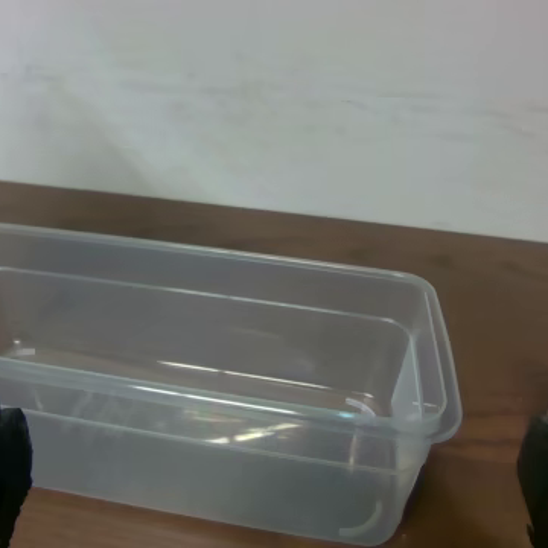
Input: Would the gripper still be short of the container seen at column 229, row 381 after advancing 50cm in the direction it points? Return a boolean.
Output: False
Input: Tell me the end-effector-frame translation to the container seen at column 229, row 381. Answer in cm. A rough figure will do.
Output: 3cm to the left, then 15cm down, then 22cm forward
